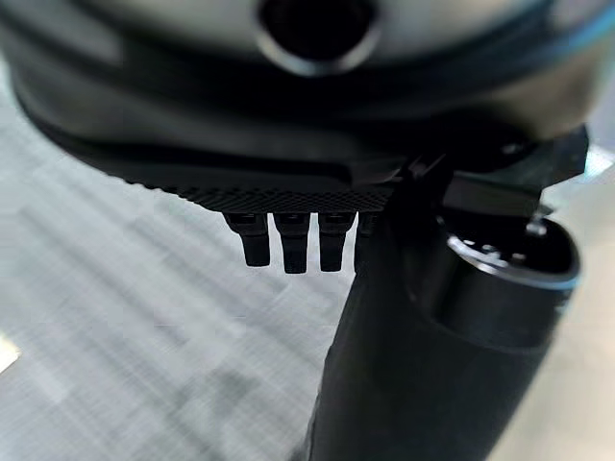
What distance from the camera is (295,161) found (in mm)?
60

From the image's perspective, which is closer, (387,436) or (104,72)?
(104,72)

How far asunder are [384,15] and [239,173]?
0.038m

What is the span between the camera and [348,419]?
83 mm

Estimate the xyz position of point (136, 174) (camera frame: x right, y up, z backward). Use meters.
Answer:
(-0.039, 0.014, -0.062)

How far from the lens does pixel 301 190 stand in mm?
72

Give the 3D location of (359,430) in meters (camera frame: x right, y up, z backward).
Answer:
(0.011, -0.053, -0.082)

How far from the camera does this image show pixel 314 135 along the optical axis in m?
0.054

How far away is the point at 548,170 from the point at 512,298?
2.8 centimetres

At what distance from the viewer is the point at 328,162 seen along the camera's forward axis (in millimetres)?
61

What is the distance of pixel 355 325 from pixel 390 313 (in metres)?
0.014

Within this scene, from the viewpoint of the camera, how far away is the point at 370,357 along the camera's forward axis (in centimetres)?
7.3

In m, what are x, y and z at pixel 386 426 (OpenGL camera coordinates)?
(0.017, -0.049, -0.077)

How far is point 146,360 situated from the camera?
58.2cm

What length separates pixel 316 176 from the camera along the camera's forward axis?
6.4cm

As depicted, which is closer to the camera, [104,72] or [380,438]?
[104,72]

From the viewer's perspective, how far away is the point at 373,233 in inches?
2.93

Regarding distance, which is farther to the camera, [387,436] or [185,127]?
[387,436]
